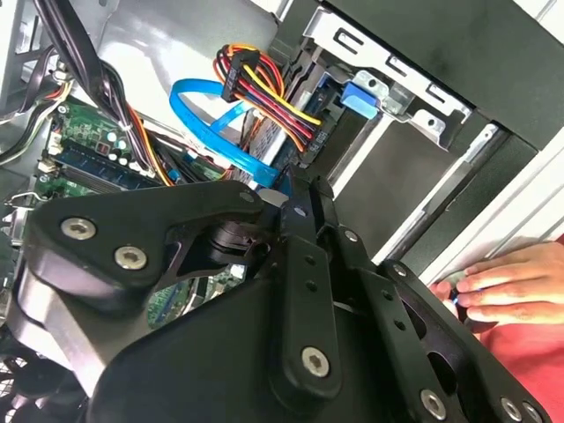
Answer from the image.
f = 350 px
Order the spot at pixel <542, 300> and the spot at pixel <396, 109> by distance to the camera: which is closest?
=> Between the spot at pixel <542, 300> and the spot at pixel <396, 109>, the one closer to the camera is the spot at pixel <396, 109>.
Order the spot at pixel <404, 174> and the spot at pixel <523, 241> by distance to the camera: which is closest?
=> Between the spot at pixel <404, 174> and the spot at pixel <523, 241>, the one closer to the camera is the spot at pixel <404, 174>.
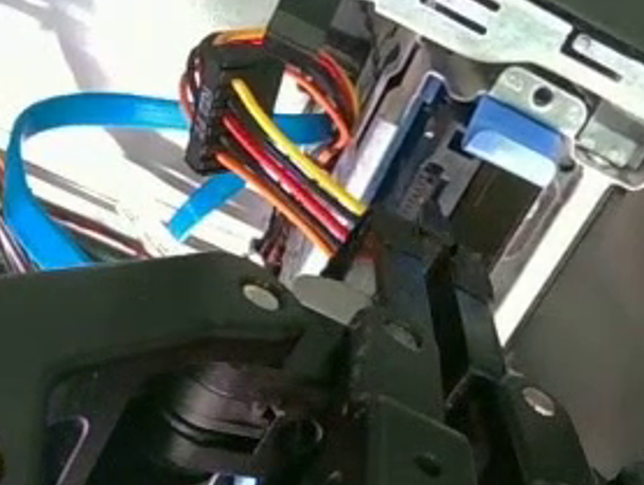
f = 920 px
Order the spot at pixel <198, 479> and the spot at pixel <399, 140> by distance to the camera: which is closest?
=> Between the spot at pixel <198, 479> and the spot at pixel <399, 140>, the one closer to the camera is the spot at pixel <198, 479>.
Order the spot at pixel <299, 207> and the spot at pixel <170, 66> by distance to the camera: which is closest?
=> Between the spot at pixel <299, 207> and the spot at pixel <170, 66>, the one closer to the camera is the spot at pixel <299, 207>.
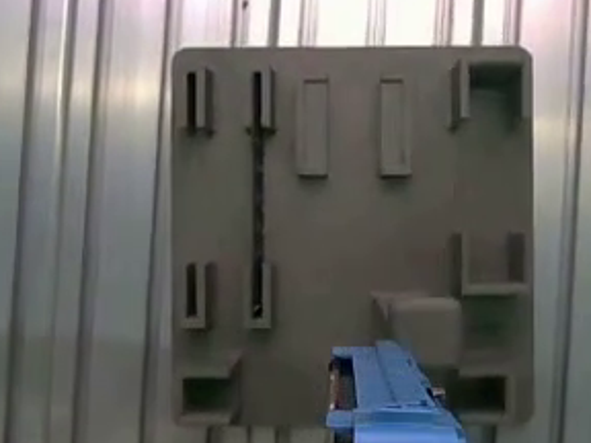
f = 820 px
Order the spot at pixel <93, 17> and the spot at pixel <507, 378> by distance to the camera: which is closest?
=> Between the spot at pixel <93, 17> and the spot at pixel <507, 378>, the one closer to the camera is the spot at pixel <507, 378>.
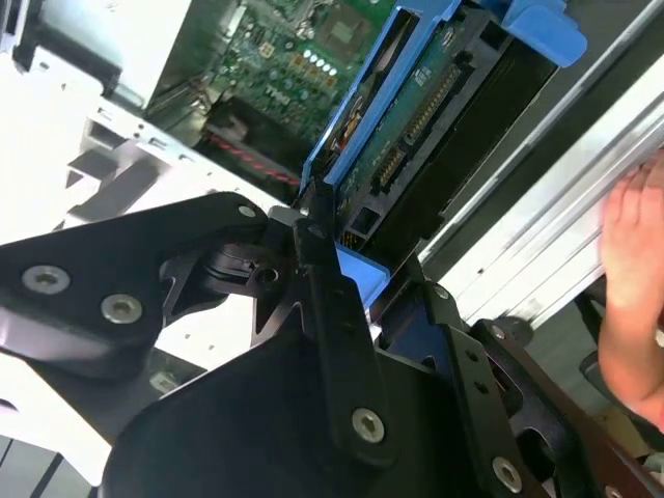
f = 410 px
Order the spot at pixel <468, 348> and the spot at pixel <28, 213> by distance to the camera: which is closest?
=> Between the spot at pixel <468, 348> and the spot at pixel <28, 213>, the one closer to the camera is the spot at pixel <468, 348>.
